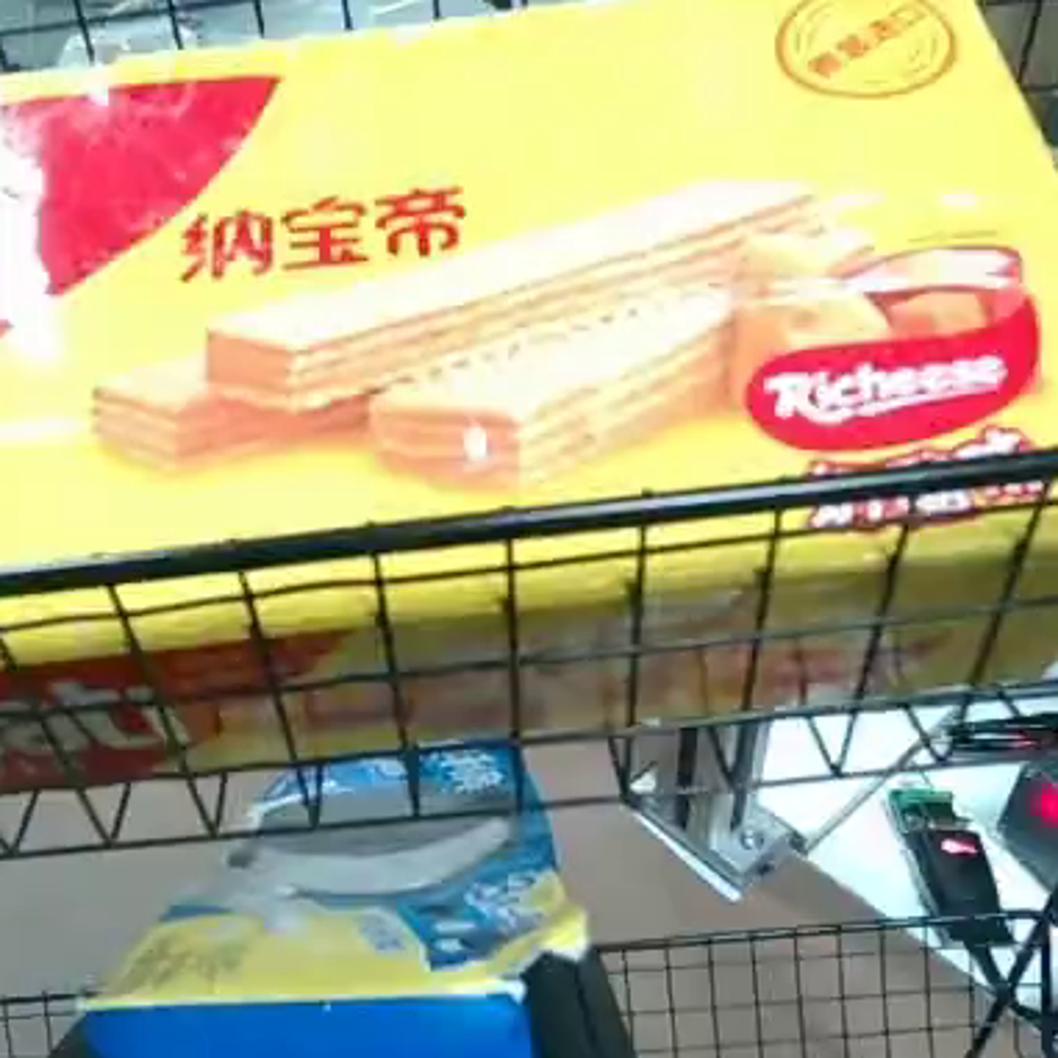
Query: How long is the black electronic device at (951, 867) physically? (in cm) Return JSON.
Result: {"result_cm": 8.5}
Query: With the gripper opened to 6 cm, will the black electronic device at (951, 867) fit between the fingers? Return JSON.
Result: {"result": true}
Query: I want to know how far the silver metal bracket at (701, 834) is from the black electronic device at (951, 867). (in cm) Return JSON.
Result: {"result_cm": 11.9}
